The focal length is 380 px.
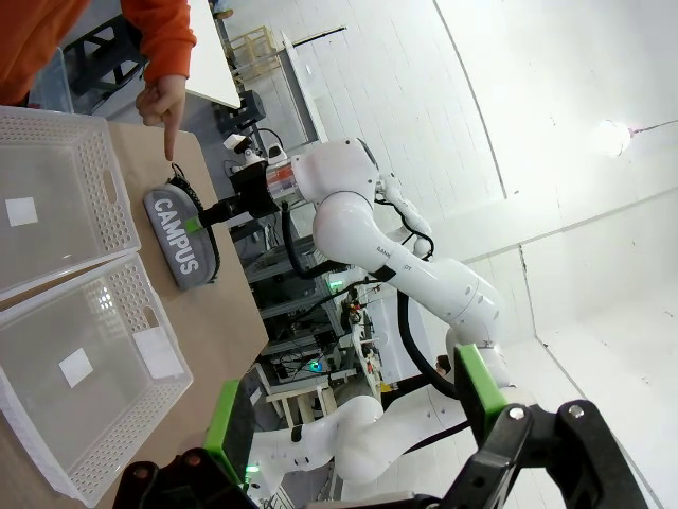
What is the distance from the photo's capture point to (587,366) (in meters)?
3.29

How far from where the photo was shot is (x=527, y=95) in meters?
3.52

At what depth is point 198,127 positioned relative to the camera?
292.0 centimetres

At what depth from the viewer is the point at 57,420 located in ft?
1.11

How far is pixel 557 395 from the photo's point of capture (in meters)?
3.13

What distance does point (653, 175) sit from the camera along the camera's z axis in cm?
343.6

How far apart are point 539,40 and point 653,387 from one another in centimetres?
368.4

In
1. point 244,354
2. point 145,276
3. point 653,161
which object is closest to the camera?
point 145,276

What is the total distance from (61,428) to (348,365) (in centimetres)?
251.1

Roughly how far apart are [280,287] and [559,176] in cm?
318.2

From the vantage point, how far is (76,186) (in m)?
0.48

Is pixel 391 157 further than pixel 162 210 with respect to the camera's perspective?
Yes

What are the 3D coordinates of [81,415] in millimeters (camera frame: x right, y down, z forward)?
(-328, 195, 380)

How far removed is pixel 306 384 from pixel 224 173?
6.187 feet

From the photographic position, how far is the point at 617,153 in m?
2.56

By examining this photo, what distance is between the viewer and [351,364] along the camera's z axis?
2747 mm

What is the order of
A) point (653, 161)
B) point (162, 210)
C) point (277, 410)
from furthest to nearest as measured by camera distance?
point (653, 161), point (277, 410), point (162, 210)

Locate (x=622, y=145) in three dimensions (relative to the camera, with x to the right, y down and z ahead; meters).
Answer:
(2.343, -0.954, 2.497)

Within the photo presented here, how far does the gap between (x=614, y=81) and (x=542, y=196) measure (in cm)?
171.6

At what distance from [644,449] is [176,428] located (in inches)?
124.94

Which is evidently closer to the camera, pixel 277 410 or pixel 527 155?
pixel 277 410

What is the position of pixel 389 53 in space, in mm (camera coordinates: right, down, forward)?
(512, -2183, 3647)

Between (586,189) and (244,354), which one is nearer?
(244,354)
